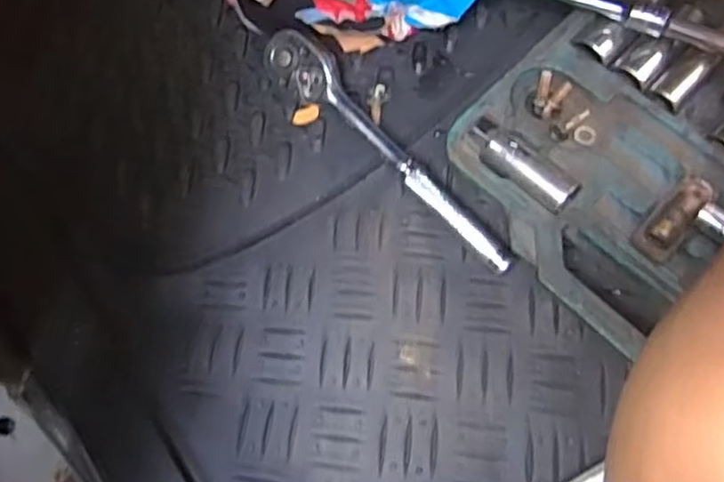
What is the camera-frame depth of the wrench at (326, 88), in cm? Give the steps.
Opposite edges: (280, 29), (498, 274)
True size across the line of sight ≈ 18.5 cm
Apparent size = √((498 - 280)² + (274 - 29)²) = 328 px
Focal length ≈ 690 px
Depth = focal length · true size / apparent size = 690 · 18.5 / 328 = 38.9 cm
